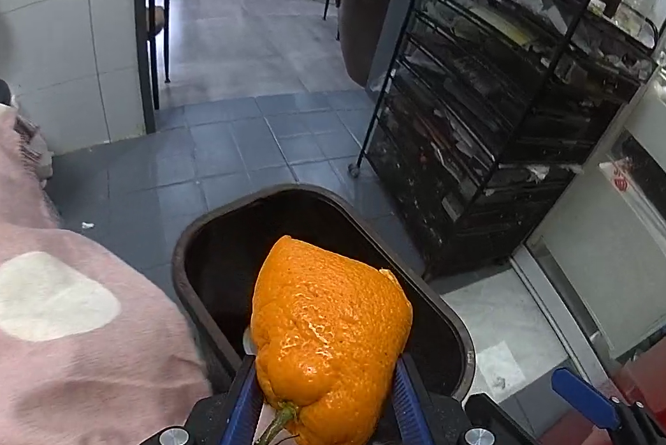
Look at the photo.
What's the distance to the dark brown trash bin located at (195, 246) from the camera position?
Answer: Around 381 mm.
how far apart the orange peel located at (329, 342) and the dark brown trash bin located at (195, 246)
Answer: Best guess: 312 mm.
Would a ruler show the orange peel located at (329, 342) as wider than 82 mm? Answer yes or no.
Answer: No.
